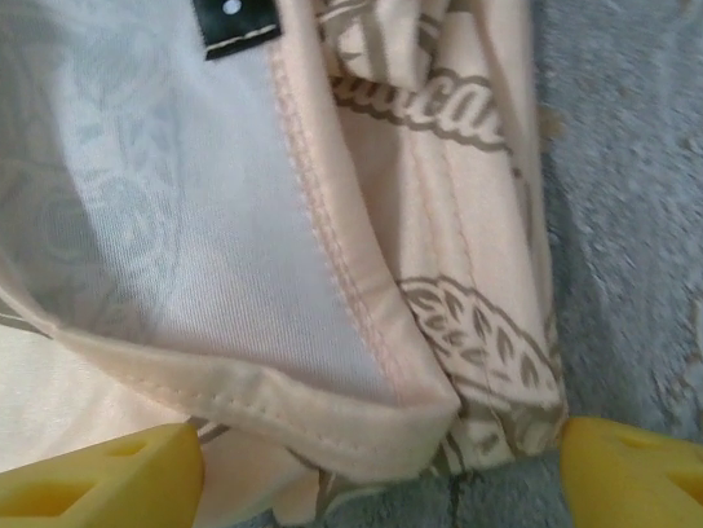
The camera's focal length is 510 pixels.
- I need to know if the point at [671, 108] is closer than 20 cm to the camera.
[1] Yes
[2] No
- 1
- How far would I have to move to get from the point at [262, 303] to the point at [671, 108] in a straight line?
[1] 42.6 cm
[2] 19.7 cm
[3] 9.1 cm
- 3
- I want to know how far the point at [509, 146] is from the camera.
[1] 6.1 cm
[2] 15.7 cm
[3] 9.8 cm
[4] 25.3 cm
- 3
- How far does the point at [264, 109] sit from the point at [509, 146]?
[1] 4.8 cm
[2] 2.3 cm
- 1
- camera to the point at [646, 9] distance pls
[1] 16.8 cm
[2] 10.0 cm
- 2
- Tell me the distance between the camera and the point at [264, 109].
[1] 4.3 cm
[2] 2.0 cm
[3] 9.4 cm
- 3
